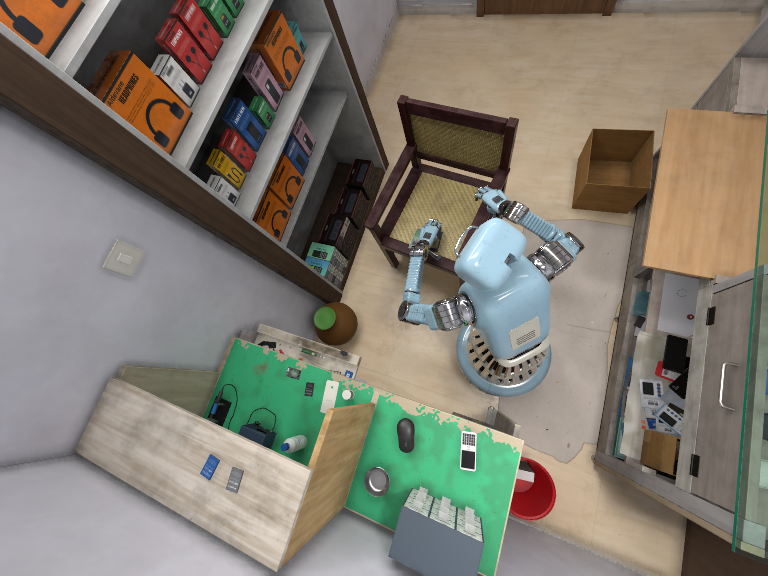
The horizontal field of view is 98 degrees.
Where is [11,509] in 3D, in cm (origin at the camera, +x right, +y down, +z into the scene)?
(-77.7, 46.2, 69.3)

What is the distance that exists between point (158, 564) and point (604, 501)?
1.857m

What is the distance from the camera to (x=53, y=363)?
0.857 metres

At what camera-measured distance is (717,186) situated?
46.43 inches

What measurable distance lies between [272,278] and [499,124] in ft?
3.968

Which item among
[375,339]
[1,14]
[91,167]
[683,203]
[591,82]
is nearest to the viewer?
[1,14]

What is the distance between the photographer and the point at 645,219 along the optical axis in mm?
1804

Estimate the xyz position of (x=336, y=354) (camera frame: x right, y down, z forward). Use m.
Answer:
(-0.203, 0.284, 1.420)

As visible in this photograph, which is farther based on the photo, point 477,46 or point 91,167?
point 477,46

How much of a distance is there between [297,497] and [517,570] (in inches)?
35.00

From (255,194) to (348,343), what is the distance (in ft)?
3.729

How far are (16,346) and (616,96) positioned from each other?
10.251 ft

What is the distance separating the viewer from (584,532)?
159.9 cm

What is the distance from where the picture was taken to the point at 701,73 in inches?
83.09

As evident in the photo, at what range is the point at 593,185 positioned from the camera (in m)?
1.805

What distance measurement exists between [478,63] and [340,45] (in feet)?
4.817

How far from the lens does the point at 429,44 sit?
270.6 cm

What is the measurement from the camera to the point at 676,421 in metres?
1.378

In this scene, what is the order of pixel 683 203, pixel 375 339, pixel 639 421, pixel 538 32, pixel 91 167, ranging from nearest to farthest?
1. pixel 91 167
2. pixel 683 203
3. pixel 639 421
4. pixel 375 339
5. pixel 538 32

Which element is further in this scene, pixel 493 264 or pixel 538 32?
pixel 538 32

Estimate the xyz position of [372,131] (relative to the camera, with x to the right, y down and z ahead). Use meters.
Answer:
(-0.072, -0.979, 2.077)

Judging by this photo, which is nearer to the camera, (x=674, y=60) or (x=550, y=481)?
(x=550, y=481)

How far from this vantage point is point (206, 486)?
2.739 feet
